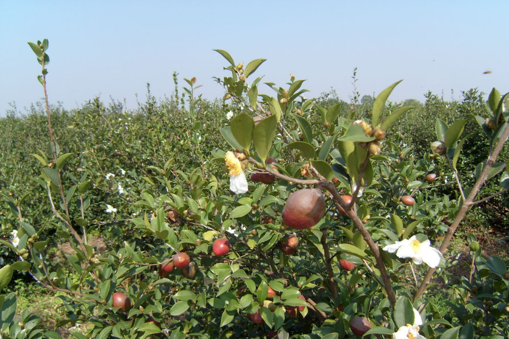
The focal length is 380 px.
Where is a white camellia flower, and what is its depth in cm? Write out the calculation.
Position in the image: (416, 251)
Edge pixels: (386, 245), (441, 257)
Apparent span = √((441 − 386)² + (257 − 245)²) = 56 px
True span ≈ 6.4 cm
Distance from the camera = focal length × true span / apparent span = 380 × 6.4 / 56 = 43.4 cm
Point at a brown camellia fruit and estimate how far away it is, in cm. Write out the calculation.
Position in the image: (304, 208)
Edge pixels: (285, 224), (322, 194)
Apparent span = √((322 − 285)² + (224 − 194)²) = 48 px
True span ≈ 4.8 cm
Distance from the camera = focal length × true span / apparent span = 380 × 4.8 / 48 = 38.0 cm
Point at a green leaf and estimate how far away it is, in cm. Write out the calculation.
Position in the image: (265, 136)
Edge pixels: (259, 157), (270, 116)
Apparent span = √((270 − 259)² + (157 − 116)²) = 42 px
True span ≈ 4.2 cm
Distance from the camera = focal length × true span / apparent span = 380 × 4.2 / 42 = 38.0 cm
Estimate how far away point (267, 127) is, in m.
0.36
